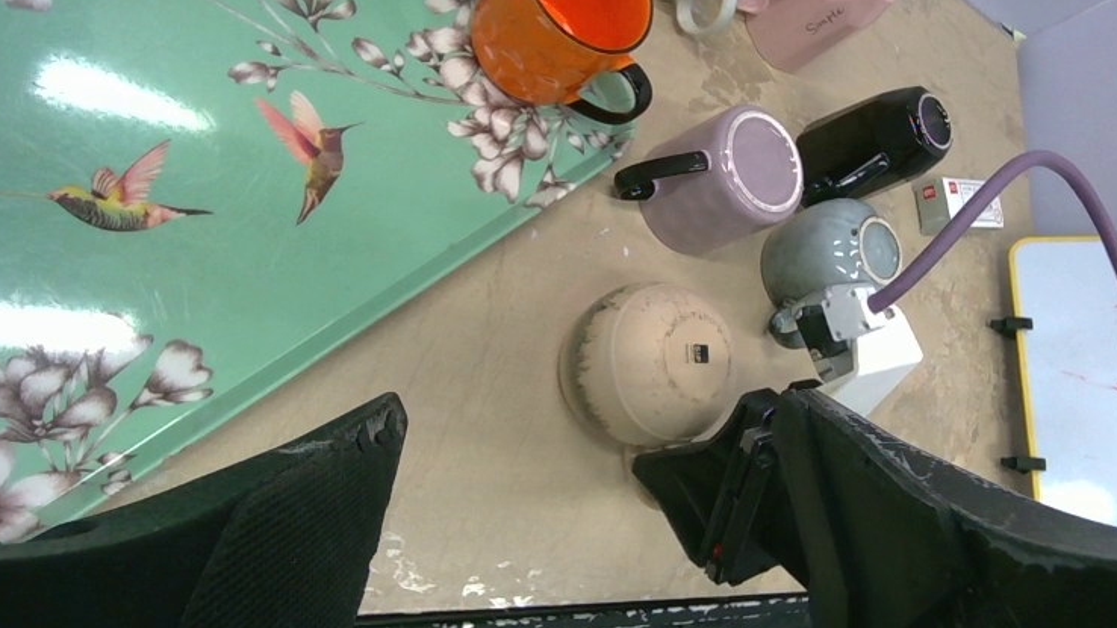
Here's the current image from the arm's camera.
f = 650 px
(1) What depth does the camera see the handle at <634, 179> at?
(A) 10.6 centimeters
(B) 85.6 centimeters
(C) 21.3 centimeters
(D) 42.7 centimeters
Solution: D
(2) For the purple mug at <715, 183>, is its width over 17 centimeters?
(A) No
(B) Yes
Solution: A
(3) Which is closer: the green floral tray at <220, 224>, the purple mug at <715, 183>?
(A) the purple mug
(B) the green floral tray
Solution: B
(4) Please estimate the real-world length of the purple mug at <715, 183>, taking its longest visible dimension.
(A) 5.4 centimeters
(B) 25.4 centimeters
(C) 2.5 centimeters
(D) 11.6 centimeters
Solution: D
